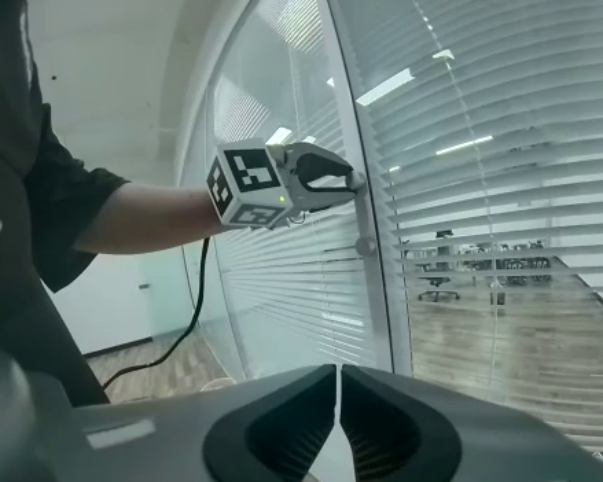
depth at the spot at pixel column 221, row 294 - 1.107 metres
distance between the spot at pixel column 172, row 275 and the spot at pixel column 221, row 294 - 2.494 metres
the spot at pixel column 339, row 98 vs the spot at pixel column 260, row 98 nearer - the spot at pixel column 339, row 98
